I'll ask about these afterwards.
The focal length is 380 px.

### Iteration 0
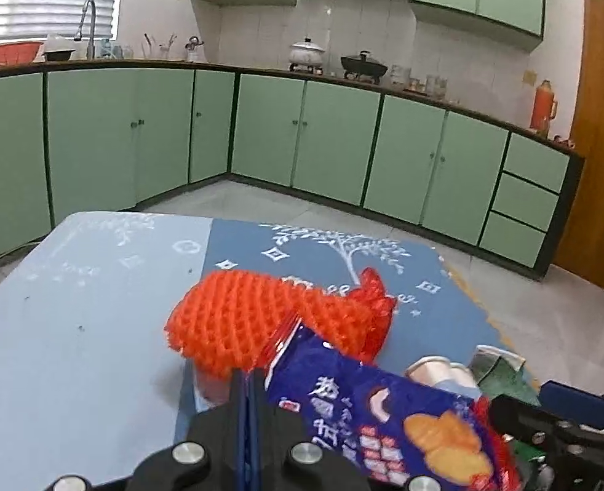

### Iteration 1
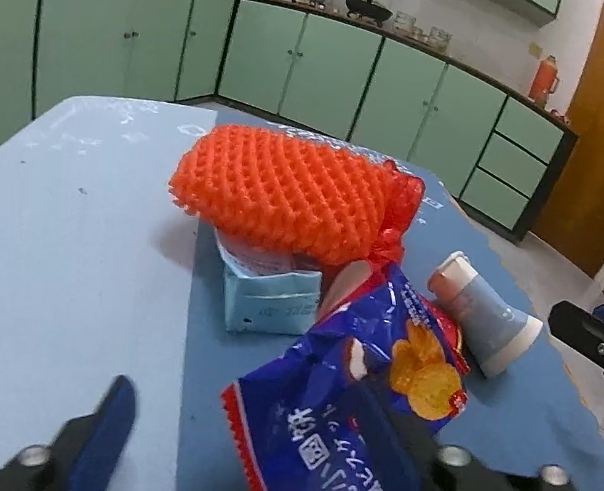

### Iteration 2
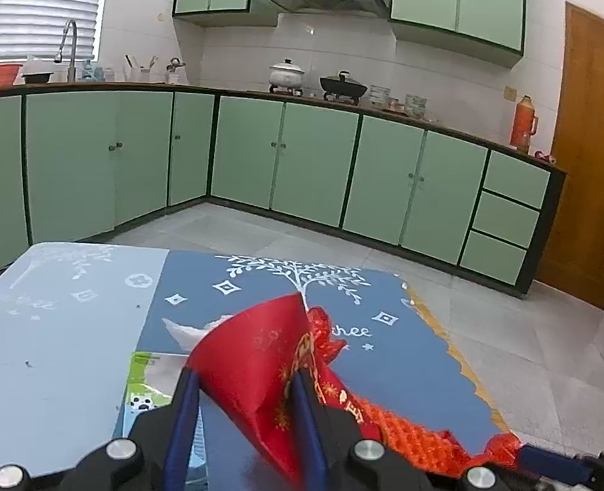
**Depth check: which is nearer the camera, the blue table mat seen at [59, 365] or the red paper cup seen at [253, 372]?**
The red paper cup.

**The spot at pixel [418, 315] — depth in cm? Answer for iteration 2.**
46.1 cm.

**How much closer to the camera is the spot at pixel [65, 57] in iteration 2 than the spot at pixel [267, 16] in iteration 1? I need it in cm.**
43.1 cm.

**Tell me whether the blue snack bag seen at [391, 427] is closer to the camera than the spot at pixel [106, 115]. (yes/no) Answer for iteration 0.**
Yes.

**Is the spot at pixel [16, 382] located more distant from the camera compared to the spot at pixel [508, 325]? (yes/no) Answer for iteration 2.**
No.

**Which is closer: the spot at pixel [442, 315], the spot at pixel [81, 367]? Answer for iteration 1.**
The spot at pixel [81, 367].

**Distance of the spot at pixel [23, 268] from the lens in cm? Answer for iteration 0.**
32.7 cm.

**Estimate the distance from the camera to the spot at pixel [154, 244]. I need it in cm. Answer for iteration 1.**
22.5 cm.

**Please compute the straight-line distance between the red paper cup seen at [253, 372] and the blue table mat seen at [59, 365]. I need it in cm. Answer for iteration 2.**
25.0 cm.

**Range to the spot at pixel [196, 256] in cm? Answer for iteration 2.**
48.5 cm.

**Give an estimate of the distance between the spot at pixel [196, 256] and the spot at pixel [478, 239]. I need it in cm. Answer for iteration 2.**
185.2 cm.

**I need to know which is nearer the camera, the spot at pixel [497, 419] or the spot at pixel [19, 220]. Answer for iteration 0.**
The spot at pixel [497, 419].

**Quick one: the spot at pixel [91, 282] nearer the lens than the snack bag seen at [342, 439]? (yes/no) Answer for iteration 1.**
No.

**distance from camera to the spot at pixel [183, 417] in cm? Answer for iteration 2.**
8.3 cm.

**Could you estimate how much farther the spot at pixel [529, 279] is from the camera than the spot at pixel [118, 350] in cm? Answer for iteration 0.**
163.3 cm.

